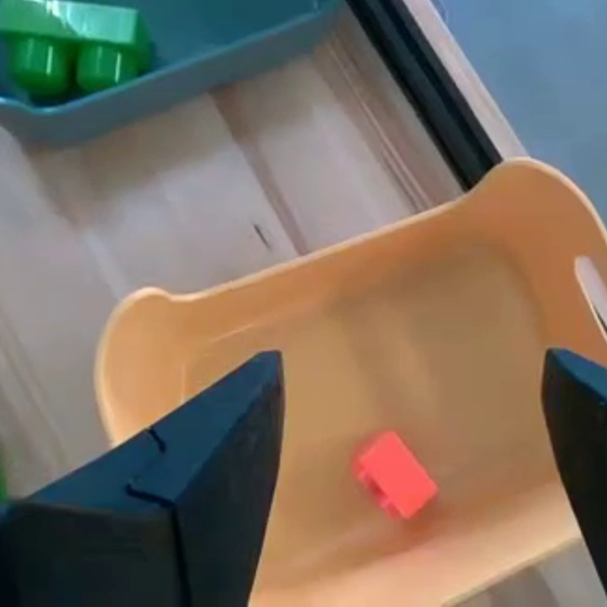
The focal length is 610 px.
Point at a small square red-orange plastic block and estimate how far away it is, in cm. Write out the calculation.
Location: (395, 477)
Endpoints: (368, 444), (420, 509)
Size in pixels = sqrt((420 - 368)**2 + (509 - 444)**2) = 83 px
Actual size ~ 3.5 cm
Depth = focal length * actual size / size in pixels = 610 * 3.5 / 83 = 25.7 cm
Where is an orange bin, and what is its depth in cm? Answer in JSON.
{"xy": [411, 320], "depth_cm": 31.1}
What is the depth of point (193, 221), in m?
0.31
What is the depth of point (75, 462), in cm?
27.7
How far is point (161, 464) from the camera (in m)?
0.07
